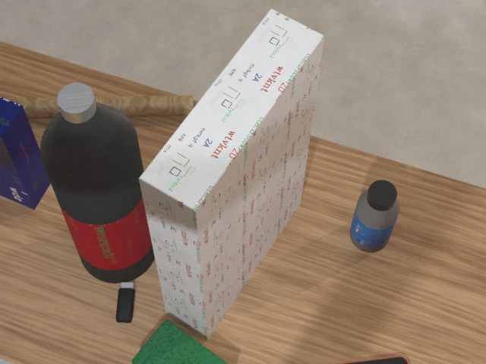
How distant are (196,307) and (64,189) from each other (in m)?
0.182

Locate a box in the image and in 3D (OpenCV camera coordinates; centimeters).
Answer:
[233, 173], at (-0.8, -0.7, 73.8)

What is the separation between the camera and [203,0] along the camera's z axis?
2.014 m

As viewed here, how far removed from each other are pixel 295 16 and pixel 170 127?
0.958 meters

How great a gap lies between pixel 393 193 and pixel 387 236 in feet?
0.248

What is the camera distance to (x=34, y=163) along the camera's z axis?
3.298ft

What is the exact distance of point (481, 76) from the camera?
192.8 centimetres

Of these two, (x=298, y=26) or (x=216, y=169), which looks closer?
(x=216, y=169)

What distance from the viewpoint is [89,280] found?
101.6 centimetres

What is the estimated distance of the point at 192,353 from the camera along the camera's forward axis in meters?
0.943

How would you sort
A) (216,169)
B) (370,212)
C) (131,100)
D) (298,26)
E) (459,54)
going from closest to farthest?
1. (216,169)
2. (298,26)
3. (370,212)
4. (131,100)
5. (459,54)

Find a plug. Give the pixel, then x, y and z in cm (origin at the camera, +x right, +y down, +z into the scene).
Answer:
(125,302), at (-12.7, 13.1, 99.5)

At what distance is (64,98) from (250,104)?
154mm

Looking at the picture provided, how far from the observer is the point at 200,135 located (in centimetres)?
72.7

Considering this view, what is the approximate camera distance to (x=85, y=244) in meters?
0.931

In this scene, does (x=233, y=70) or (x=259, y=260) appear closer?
(x=233, y=70)

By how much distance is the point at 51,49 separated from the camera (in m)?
1.951

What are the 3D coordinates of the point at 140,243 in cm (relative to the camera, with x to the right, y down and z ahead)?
(-10.7, 6.4, 95.4)

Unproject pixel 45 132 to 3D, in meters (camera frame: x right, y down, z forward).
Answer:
(-0.176, -0.044, 0.821)
